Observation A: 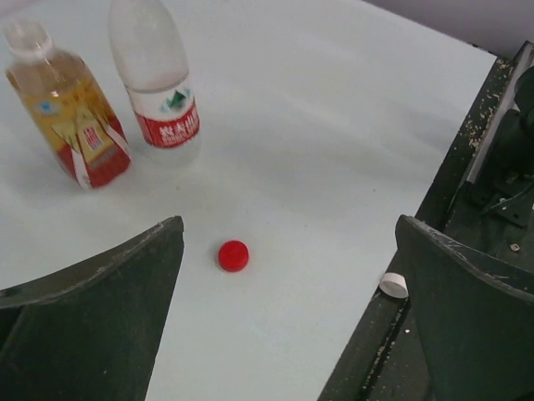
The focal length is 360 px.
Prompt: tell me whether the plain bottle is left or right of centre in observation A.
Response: left

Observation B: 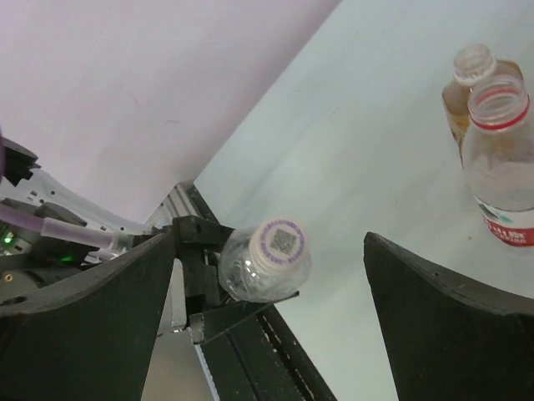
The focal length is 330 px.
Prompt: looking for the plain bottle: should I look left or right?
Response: right

